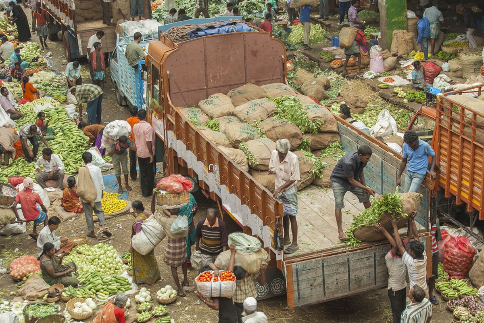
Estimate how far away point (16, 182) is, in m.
12.01
